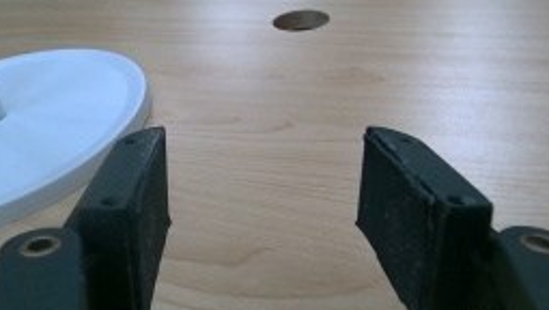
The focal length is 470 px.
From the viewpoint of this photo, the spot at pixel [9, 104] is 12.3 inches away.
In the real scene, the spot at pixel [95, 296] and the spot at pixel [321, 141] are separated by 7.8 inches, point to point.
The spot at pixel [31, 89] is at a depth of 12.9 inches.
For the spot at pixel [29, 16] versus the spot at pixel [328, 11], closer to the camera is the spot at pixel [328, 11].
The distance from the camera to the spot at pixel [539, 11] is 14.9 inches.
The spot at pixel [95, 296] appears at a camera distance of 3.0 inches.
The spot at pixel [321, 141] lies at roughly 10.4 inches from the camera.
